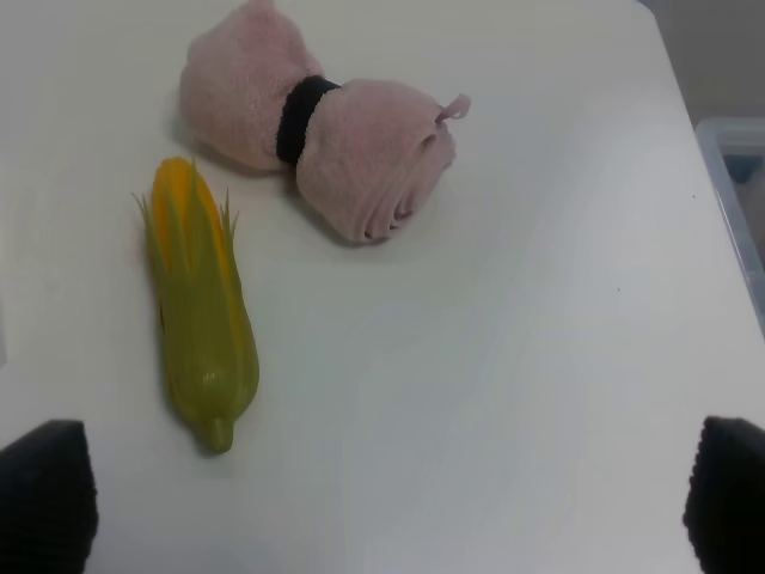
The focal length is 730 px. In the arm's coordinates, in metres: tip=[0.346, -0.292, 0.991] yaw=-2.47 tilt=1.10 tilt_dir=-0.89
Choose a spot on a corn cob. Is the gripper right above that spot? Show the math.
Corn cob: pixel (202, 312)
Going straight down, the gripper lands: below the picture
Offset right in the picture ≈ -0.094 m
Offset up in the picture ≈ 0.189 m
Picture right, in the arm's axes = (cos(yaw), sin(yaw)) = (cos(-2.47), sin(-2.47)) = (-0.783, -0.622)
Picture up, in the arm's axes = (-sin(yaw), cos(yaw)) = (0.622, -0.783)
Move = offset right × picture right + offset up × picture up = -0.094 × (-0.783, -0.622) + 0.189 × (0.622, -0.783) = (0.191, -0.090) m
Target = tip + move = (0.346, -0.292) + (0.191, -0.090) = (0.537, -0.382) m
Length of the move = √(0.191² + (-0.090)²) = 0.211 m
Lined up (within 0.02 m)? 0.211 ≥ 0.02, so no
